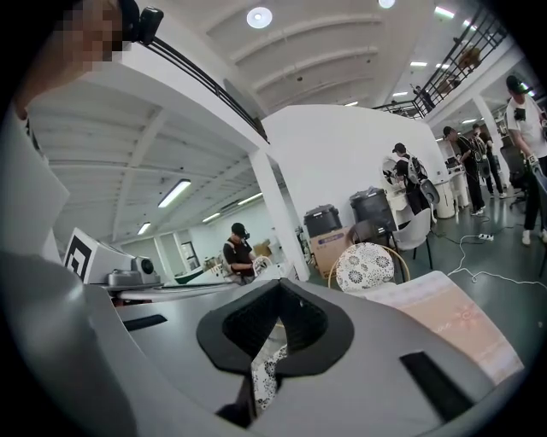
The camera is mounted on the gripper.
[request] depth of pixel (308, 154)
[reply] Approx. 247.5 centimeters.
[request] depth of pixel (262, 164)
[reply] Approx. 197.6 centimeters.
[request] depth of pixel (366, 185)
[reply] Approx. 218.3 centimeters.
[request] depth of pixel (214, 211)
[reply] Approx. 470.0 centimeters.
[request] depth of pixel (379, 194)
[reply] Approx. 159.2 centimeters.
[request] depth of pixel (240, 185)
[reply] Approx. 384.4 centimeters.
